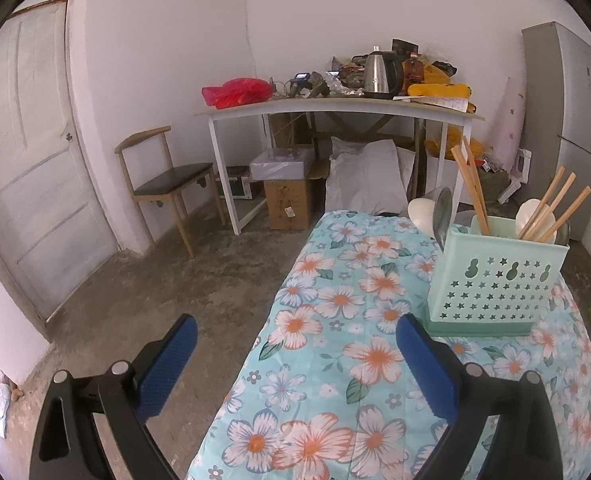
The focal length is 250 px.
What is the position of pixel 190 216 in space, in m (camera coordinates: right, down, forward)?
(-0.755, -0.173, 1.655)

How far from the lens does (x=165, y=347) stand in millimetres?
77

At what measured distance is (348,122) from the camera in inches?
66.78

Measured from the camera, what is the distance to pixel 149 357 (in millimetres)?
70

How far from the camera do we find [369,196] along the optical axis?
137.9cm

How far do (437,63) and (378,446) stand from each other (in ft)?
6.445

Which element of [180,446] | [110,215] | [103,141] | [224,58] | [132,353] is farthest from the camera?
[224,58]

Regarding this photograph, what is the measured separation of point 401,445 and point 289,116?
1746 mm

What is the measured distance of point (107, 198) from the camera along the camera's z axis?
1142mm

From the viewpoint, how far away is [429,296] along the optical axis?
0.915 ft

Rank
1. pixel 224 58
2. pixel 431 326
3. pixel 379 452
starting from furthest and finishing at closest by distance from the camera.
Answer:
1. pixel 224 58
2. pixel 431 326
3. pixel 379 452

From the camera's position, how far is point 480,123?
1436 millimetres

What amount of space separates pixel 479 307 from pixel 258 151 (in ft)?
7.594

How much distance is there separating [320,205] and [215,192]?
63.6cm

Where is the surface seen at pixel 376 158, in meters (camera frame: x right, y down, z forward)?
(0.458, -0.466, 1.297)

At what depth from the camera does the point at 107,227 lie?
128.2 cm

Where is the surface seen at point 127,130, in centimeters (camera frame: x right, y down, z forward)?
(-95.4, -63.9, 105.8)

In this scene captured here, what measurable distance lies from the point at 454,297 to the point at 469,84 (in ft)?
6.808

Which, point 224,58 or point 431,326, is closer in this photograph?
point 431,326

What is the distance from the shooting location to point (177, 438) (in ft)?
1.649

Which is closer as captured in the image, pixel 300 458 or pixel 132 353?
pixel 300 458

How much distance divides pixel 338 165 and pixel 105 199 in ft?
4.523

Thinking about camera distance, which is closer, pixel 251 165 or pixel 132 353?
pixel 132 353
